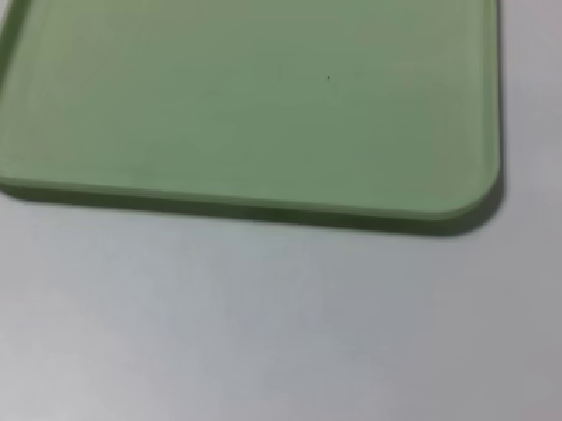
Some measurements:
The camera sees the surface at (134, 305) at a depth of 375 millimeters.
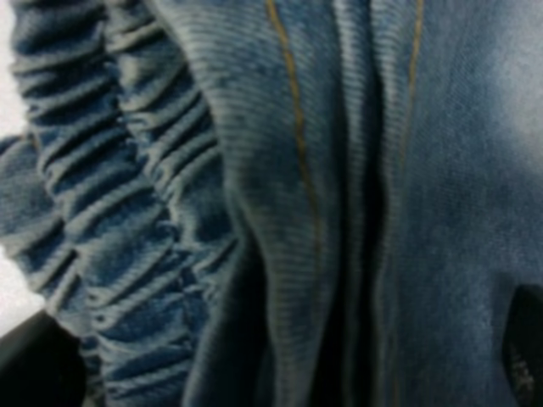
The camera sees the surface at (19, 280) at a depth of 108 millimeters.
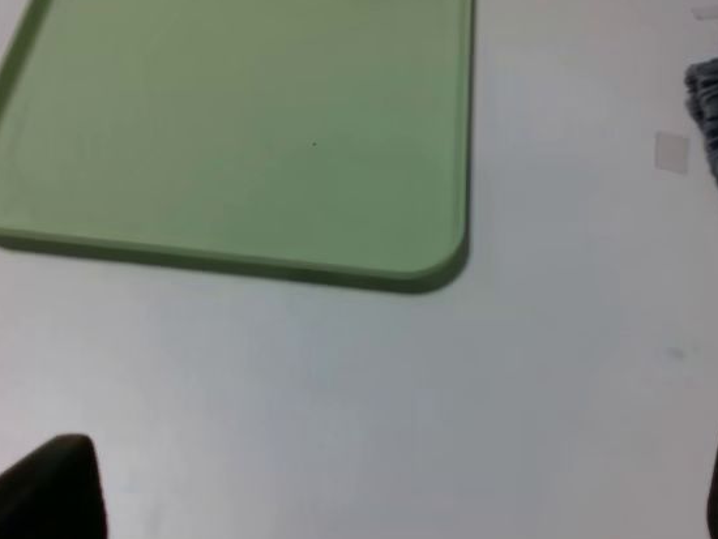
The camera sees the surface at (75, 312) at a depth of 377 millimeters.
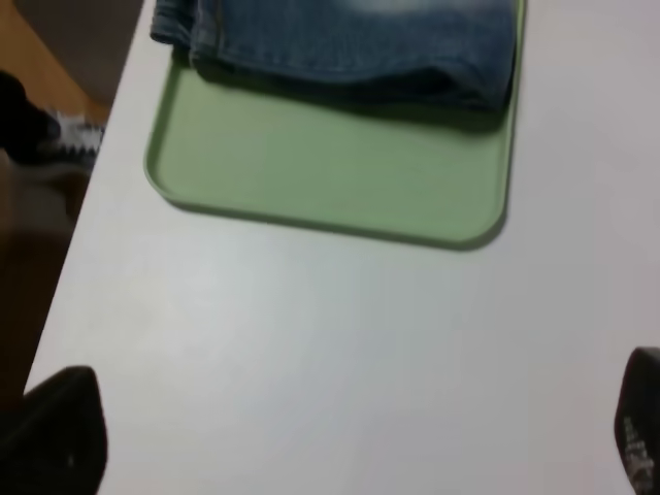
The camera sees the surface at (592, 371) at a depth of 388 millimeters.
